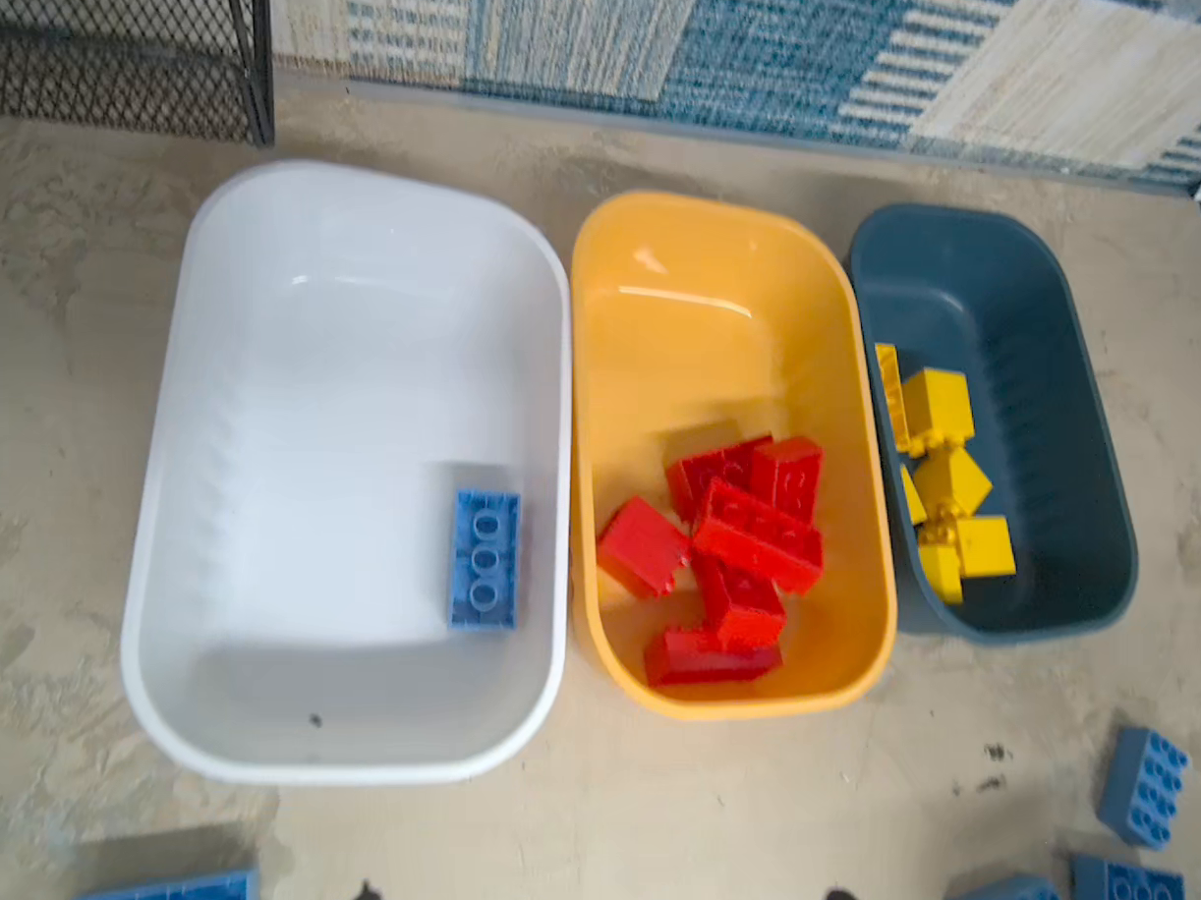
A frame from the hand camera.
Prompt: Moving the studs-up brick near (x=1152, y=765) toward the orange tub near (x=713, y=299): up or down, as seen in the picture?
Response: up

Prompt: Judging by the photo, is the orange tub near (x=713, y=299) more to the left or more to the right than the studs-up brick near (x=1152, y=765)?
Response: left

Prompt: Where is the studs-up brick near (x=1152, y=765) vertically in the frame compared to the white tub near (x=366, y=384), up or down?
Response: down

